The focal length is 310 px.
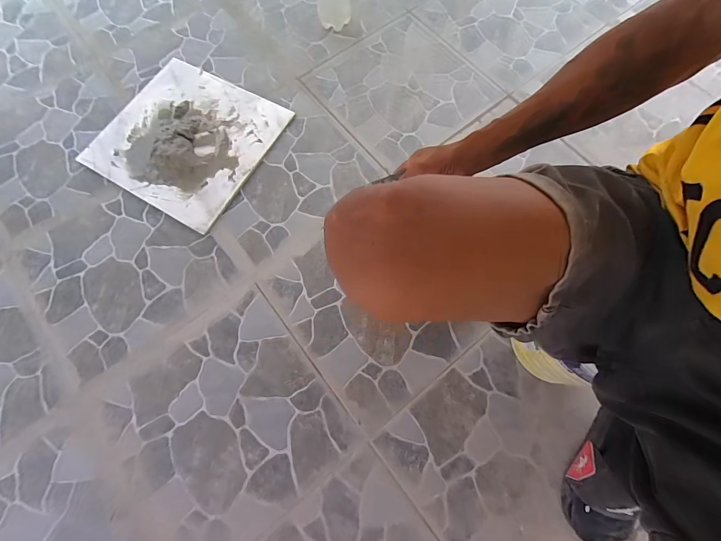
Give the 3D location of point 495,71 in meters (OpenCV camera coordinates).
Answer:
(0.363, -0.533, 0.829)

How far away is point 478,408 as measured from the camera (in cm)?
58.6

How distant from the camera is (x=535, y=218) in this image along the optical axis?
0.23 meters

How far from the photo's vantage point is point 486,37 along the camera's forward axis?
0.86 meters

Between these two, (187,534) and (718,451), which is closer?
(718,451)

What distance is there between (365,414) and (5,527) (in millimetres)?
681

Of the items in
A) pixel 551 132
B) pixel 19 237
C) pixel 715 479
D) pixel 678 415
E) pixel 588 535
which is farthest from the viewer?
pixel 19 237

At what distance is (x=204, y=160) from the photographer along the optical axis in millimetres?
741

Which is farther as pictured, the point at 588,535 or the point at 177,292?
the point at 177,292

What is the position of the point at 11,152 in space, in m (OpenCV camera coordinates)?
(-0.859, -0.290, 0.760)

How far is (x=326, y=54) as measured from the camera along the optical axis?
84.8 centimetres

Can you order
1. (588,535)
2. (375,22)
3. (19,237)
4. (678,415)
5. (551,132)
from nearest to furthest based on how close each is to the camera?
(678,415), (551,132), (588,535), (19,237), (375,22)

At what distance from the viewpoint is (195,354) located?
0.63m

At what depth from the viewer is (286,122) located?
0.78 metres

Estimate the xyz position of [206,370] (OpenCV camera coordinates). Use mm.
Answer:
(-311, 201, 623)

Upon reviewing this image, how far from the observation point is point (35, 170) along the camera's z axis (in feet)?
2.46

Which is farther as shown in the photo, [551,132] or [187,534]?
[187,534]

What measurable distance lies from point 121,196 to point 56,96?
376 mm

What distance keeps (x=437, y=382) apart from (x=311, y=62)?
2.847ft

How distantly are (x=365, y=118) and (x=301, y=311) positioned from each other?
51.5 cm

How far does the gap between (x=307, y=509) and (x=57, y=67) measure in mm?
1239

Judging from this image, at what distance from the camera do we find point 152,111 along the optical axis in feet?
2.57

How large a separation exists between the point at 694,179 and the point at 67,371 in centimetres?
97.4
